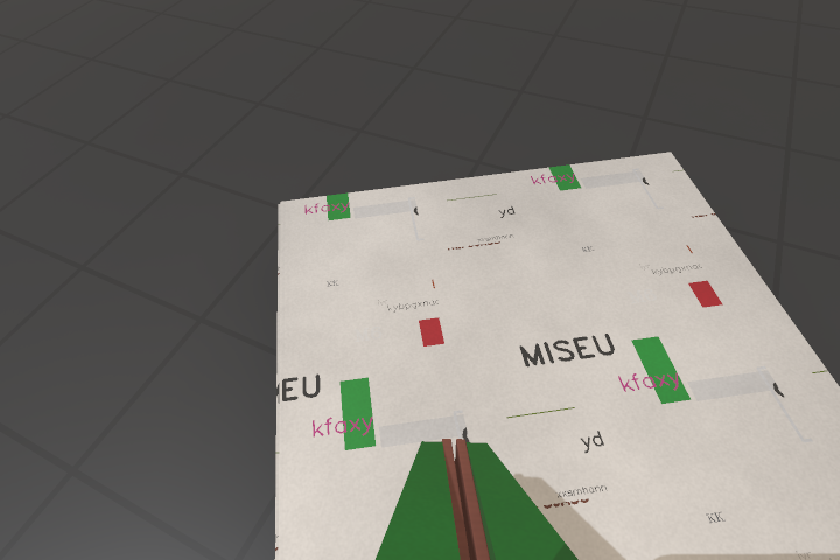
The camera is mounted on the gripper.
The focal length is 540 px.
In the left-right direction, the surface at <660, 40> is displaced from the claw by 12.8 cm to the right.
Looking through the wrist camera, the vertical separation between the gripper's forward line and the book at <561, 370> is 0.3 cm up.
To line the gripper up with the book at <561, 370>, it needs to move 3.3 cm to the right.
